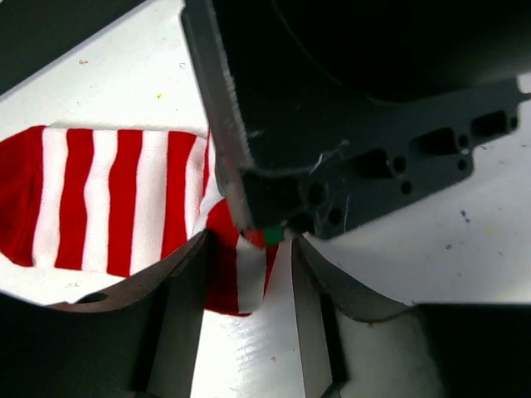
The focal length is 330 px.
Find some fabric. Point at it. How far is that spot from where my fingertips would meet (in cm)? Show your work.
Where the fingertips would meet: at (251, 239), depth ≈ 14.9 cm
Fabric: at (98, 201), depth ≈ 18.8 cm
Forward = object depth − fingertip depth = 18.8 − 14.9 = 3.9 cm
Right of the fingertips ≈ -9.1 cm
Down from the fingertips ≈ -1.8 cm
Distance = √(forward² + right² + down²) = √(3.9² + (-9.1)² + (-1.8)²) = 10.1 cm
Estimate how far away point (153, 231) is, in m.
0.180
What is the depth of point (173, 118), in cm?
18.2
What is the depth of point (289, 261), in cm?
16.6
